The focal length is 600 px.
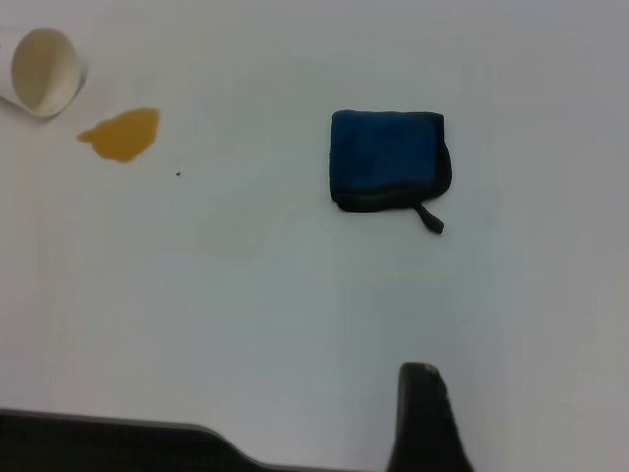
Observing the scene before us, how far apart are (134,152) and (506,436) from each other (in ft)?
1.42

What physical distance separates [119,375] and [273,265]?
0.16 metres

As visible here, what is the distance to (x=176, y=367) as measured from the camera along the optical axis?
49.3 cm

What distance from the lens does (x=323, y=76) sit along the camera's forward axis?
0.66m

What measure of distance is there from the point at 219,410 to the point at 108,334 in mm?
118

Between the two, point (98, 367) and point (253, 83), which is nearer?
point (98, 367)

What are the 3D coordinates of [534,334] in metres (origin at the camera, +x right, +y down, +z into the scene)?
(0.187, 0.078, 0.501)

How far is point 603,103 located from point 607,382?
305mm

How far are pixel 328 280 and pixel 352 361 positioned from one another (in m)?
0.08

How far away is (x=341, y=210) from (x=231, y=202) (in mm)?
106

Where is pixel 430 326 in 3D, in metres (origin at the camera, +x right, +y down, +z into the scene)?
(0.103, 0.073, 0.506)

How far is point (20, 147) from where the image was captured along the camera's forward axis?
615 mm

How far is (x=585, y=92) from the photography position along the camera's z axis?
0.64m

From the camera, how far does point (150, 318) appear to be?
515 millimetres

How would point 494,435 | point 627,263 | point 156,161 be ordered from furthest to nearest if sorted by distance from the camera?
point 156,161 > point 627,263 > point 494,435

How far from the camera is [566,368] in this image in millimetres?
486

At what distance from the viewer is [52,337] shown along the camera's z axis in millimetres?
509

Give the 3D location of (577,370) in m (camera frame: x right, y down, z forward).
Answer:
(0.215, 0.104, 0.485)

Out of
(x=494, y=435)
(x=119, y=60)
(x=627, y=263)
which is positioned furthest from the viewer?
(x=119, y=60)

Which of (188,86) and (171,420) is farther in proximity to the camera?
(188,86)

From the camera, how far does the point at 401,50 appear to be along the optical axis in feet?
2.22

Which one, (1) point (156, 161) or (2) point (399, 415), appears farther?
(1) point (156, 161)

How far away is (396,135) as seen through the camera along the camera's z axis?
59.2 centimetres
